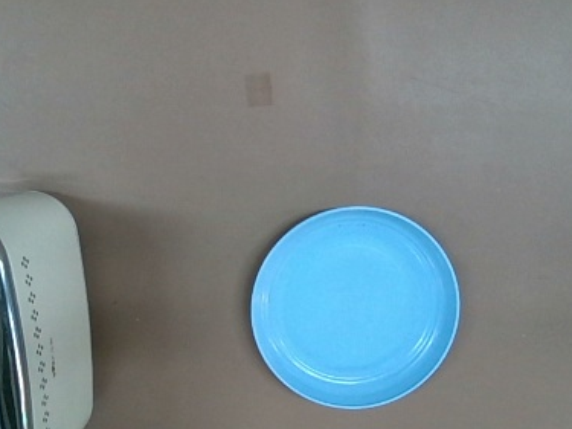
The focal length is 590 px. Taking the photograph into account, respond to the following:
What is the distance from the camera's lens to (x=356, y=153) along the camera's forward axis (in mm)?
565

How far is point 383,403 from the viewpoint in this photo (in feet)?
1.876

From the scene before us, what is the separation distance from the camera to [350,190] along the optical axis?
0.569m

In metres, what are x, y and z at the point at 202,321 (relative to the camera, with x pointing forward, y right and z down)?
(0.575, -0.083, 0.105)

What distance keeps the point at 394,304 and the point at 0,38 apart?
44.4 cm

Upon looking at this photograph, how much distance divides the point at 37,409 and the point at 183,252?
20.4 centimetres

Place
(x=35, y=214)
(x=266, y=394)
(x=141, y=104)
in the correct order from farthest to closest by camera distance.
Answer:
(x=266, y=394)
(x=141, y=104)
(x=35, y=214)

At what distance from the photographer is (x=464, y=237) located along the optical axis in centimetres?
58.1

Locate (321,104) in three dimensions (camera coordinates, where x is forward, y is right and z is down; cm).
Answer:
(55.8, 3.2, -10.2)

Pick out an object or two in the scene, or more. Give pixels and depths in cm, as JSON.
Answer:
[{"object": "toaster", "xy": [46, 310], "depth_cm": 43.8}]

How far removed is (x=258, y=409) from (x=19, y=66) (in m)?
0.402

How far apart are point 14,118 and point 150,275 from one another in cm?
19.3

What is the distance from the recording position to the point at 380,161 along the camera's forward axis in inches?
22.35

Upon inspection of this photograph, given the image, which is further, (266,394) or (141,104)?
(266,394)

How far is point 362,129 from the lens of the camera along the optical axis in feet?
1.847

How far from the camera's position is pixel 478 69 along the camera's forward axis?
0.563 metres

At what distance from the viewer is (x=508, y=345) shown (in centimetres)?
59.7

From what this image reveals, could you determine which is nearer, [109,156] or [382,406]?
[109,156]
